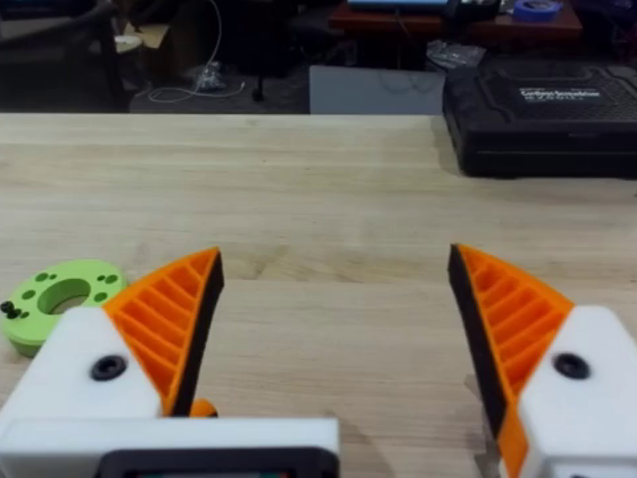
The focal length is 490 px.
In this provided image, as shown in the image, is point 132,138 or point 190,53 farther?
point 190,53

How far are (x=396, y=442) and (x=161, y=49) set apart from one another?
312.7 centimetres

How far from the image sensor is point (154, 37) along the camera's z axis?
290.9 centimetres

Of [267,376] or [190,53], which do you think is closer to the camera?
[267,376]

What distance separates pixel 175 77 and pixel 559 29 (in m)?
2.49

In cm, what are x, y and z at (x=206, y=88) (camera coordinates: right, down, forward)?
(-68.8, -92.7, 298.1)

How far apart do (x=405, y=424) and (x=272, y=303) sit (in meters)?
0.14

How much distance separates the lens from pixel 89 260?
0.41 m

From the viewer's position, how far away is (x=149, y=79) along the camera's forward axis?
3.04m

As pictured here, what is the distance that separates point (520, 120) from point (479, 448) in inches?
12.85

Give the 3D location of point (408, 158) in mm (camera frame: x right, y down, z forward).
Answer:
(102, -91, 548)

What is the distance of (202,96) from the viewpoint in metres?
2.90

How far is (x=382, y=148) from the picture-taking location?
22.41 inches

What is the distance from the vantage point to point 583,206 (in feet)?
1.53

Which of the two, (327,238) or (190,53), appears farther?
(190,53)

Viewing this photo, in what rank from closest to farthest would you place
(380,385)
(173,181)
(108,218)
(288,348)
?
(380,385) < (288,348) < (108,218) < (173,181)

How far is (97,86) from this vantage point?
4.105 feet

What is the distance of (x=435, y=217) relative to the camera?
1.520 ft

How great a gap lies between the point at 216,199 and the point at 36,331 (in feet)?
0.69

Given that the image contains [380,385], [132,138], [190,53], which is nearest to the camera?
[380,385]

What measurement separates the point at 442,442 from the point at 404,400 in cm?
3.5

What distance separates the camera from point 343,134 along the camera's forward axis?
23.60 inches

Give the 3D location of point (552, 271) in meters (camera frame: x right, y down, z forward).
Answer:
(0.196, 0.027, 0.401)
